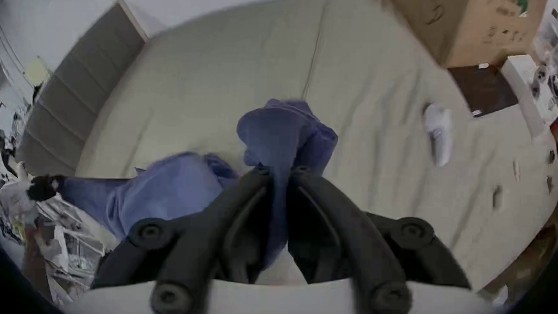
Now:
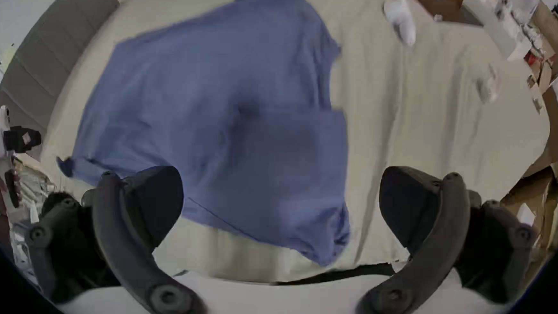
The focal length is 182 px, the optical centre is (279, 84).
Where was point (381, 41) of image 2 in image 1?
[413, 164]
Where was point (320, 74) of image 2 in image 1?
hidden
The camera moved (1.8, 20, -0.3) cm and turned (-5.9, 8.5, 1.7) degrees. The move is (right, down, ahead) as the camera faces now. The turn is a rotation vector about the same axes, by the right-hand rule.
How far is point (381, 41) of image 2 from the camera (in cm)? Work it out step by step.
Same point in image 1: (413, 164)
Lens distortion: too large to triangulate
Depth by eye ≈ 31.6 cm
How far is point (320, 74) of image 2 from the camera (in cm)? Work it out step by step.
Same point in image 1: hidden, so can't triangulate
Depth by eye ≈ 28.8 cm
